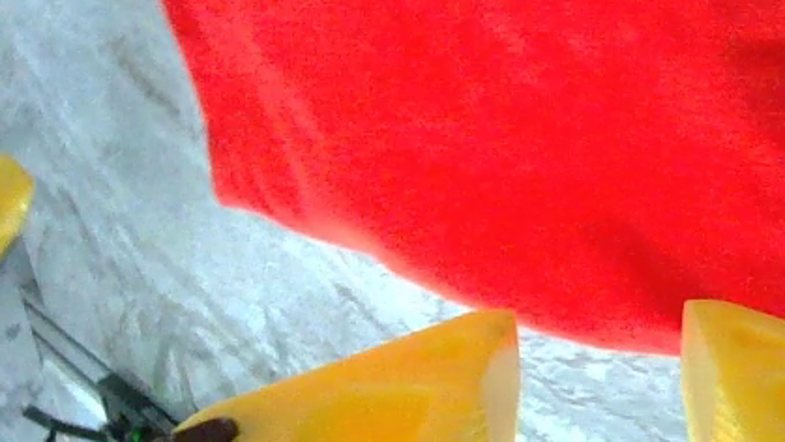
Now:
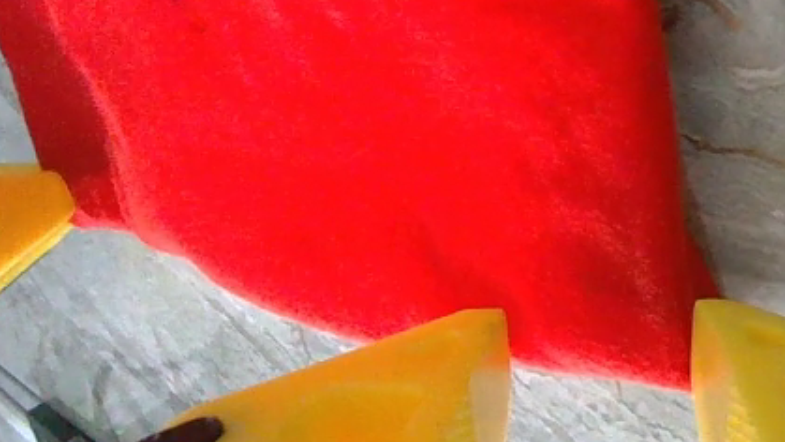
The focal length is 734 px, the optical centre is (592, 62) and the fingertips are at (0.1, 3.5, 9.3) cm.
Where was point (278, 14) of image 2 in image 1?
[511, 37]
